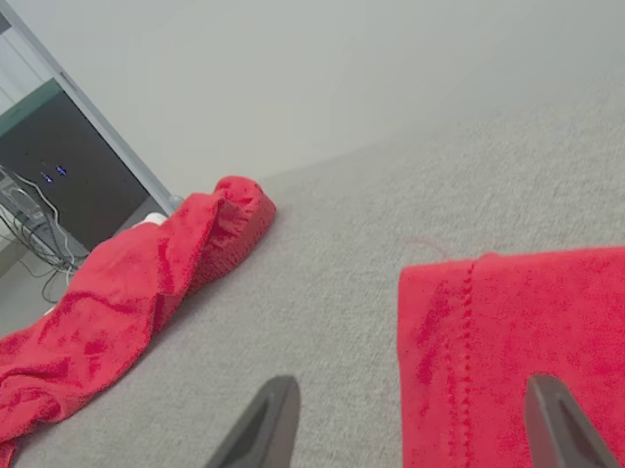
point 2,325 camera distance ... 222.7 centimetres
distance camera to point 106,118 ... 113.4 centimetres
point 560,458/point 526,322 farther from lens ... Point 526,322
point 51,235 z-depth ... 206.4 centimetres
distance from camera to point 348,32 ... 76.8 centimetres
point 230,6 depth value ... 83.2 centimetres
